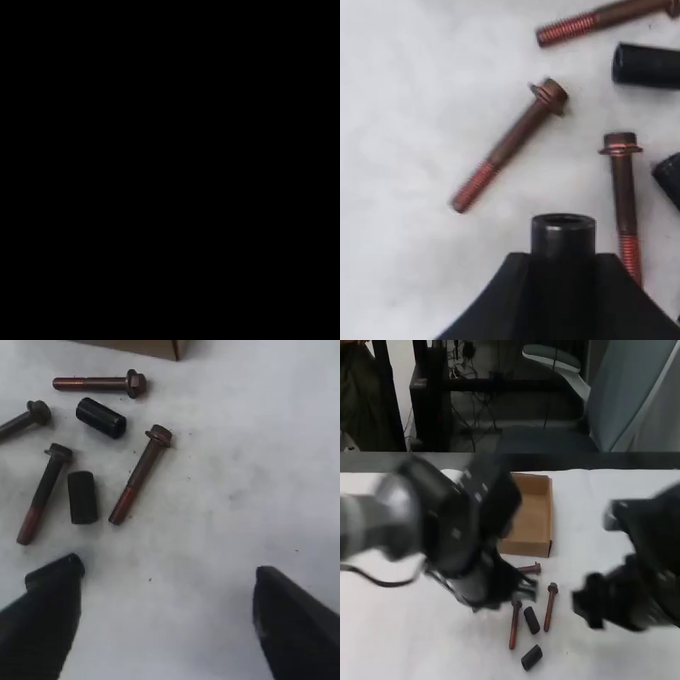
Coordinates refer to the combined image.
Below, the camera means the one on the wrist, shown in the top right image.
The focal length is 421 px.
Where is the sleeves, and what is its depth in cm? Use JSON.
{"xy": [653, 66], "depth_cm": 18.8}
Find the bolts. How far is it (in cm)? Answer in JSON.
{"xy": [622, 193], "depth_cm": 19.4}
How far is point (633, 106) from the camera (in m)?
0.20
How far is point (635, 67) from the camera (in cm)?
18.8
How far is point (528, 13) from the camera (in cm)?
19.7
